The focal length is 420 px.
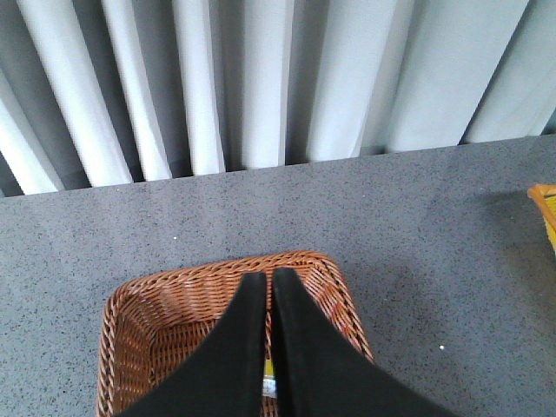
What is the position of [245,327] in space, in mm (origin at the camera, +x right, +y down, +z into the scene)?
(-6, 26, 81)

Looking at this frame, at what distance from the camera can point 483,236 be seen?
0.588 meters

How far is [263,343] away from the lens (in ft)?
0.287

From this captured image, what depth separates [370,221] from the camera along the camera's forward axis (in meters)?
0.602

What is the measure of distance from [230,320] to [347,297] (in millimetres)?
375

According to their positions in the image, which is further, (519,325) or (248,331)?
(519,325)

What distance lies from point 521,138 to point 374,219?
0.330 metres

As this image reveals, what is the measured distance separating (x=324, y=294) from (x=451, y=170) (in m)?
0.342

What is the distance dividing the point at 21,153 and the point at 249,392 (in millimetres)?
593

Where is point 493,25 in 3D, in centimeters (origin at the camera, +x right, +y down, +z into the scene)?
(27.2, -20.7, 54.2)

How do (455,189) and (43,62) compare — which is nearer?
(43,62)

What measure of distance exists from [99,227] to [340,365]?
0.562 m

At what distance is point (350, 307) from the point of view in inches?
17.04

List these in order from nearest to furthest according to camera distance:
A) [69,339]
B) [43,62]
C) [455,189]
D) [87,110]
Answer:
[69,339] → [43,62] → [87,110] → [455,189]

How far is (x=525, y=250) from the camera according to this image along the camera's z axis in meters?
0.572

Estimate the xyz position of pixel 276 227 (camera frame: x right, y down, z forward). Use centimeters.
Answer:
(-0.3, 5.2, 58.6)

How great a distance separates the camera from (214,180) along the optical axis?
64.4 centimetres

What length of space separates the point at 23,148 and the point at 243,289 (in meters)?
0.553

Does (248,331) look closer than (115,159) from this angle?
Yes

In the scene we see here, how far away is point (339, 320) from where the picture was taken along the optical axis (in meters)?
0.438

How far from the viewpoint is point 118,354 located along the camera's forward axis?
1.315ft

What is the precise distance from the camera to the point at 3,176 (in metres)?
0.601

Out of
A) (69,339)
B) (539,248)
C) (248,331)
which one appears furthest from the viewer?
(539,248)
